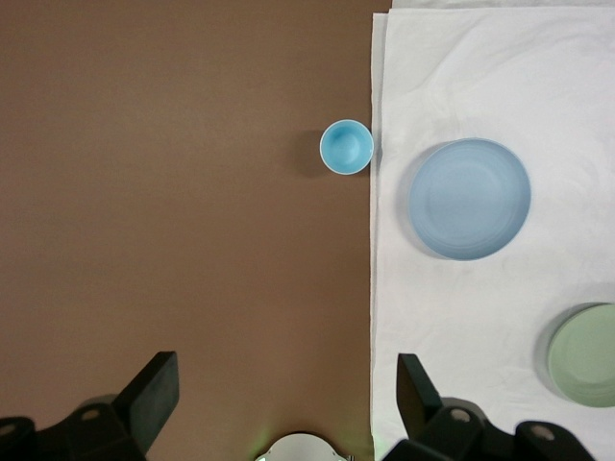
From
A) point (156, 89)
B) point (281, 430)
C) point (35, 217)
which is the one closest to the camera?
point (156, 89)

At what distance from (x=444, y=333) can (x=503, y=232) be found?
20.4 cm

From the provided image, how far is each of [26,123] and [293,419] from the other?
707 mm

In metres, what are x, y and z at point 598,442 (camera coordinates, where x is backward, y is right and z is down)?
(-0.697, 0.540, 0.390)

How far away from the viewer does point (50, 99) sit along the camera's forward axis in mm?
609

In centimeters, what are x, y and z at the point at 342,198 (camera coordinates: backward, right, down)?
(-62.7, 5.4, -6.1)

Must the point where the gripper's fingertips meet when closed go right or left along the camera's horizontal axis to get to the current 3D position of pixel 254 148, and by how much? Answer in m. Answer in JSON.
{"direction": "left", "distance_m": 0.083}

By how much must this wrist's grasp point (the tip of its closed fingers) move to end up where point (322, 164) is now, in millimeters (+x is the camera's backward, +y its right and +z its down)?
(-454, 30, -178)

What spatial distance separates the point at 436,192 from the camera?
2.012 feet

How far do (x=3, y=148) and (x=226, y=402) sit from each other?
59.8 centimetres

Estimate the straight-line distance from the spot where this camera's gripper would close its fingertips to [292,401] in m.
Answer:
0.60

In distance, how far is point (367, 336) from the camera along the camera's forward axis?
0.67 metres

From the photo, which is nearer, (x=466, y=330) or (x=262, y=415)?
(x=466, y=330)

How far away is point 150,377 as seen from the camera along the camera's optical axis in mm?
127

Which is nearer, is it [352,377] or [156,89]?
[156,89]

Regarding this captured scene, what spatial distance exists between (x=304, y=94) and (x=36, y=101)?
0.44 meters

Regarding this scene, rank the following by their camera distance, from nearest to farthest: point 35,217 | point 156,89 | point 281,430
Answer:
point 156,89
point 35,217
point 281,430

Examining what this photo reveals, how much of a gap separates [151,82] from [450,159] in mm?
500

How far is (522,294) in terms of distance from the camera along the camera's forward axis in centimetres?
64.6

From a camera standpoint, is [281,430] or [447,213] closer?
[447,213]

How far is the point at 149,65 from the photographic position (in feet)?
1.95

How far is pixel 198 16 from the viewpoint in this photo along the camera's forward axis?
577 mm

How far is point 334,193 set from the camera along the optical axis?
2.055 ft

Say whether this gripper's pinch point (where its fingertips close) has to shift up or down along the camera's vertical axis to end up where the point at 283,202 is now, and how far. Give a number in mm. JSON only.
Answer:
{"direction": "up", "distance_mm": 117}

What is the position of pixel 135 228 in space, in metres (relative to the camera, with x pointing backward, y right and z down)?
(-0.649, -0.305, -0.011)

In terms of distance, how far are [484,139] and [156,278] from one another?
0.60 metres

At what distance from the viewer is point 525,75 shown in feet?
1.89
